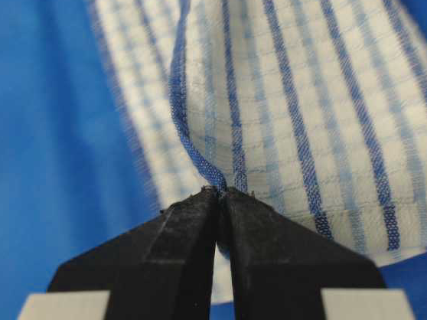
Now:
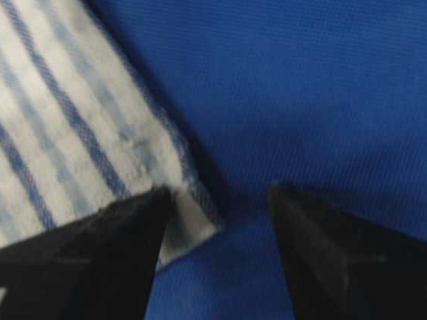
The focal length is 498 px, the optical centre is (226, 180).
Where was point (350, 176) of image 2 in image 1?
out of view
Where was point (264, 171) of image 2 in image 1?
out of view
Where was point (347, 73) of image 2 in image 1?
out of view
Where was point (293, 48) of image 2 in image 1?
out of view
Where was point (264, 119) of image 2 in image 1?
out of view
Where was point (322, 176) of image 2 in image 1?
out of view
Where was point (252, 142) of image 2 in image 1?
out of view
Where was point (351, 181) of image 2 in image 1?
out of view
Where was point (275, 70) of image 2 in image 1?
out of view
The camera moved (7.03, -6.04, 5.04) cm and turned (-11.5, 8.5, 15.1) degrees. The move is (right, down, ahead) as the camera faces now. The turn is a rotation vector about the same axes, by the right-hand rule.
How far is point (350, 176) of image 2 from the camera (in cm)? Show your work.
Match in image 1: out of view, so can't triangulate
Estimated depth ≈ 16.6 cm
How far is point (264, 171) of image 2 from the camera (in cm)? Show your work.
Match in image 1: out of view, so can't triangulate
Estimated depth ≈ 17.0 cm
